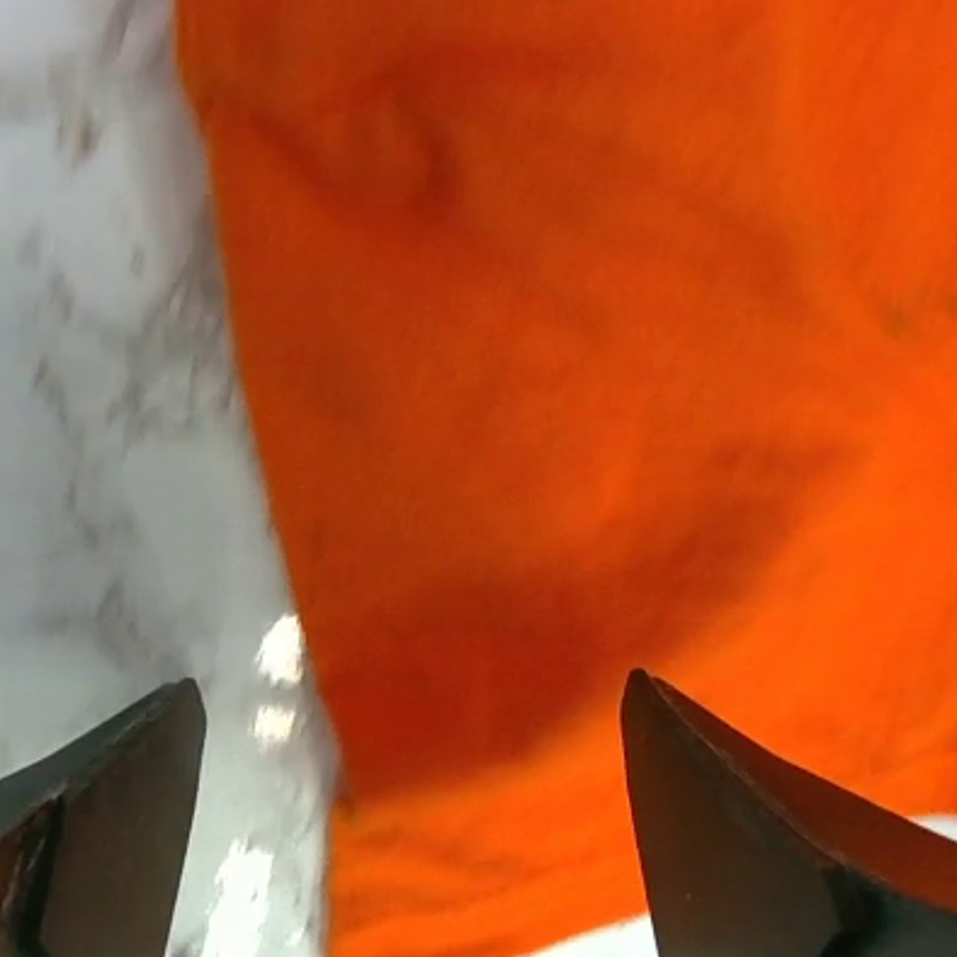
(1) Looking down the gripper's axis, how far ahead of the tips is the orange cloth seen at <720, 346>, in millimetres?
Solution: roughly 46 millimetres
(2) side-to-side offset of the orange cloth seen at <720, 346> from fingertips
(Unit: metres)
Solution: 0.05 metres right
